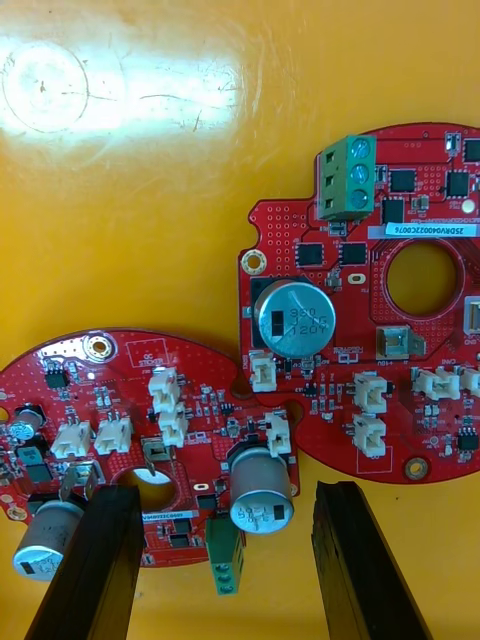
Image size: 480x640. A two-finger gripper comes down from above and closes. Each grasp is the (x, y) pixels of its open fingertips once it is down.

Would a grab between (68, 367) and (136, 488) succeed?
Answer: Yes

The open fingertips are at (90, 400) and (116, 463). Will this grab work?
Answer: Yes

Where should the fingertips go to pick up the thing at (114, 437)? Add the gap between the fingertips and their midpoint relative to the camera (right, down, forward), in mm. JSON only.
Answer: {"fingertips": [[83, 391], [106, 472]], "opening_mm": 28, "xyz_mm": [-36, 33, 105]}

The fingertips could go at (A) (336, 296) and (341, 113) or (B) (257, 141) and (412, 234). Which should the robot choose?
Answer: B

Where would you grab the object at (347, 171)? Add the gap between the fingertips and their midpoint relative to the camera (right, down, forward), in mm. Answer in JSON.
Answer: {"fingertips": [[273, 183], [406, 184]], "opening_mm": 31, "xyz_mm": [25, -29, 91]}

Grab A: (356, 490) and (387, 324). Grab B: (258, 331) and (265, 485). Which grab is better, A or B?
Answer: A

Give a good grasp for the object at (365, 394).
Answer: [[351, 516], [385, 293]]

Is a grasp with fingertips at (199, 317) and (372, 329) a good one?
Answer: Yes

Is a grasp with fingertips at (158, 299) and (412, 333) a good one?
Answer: Yes

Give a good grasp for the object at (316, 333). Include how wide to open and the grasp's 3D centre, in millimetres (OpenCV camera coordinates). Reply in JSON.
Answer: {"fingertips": [[208, 314], [365, 308]], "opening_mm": 37, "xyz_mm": [14, 0, 94]}

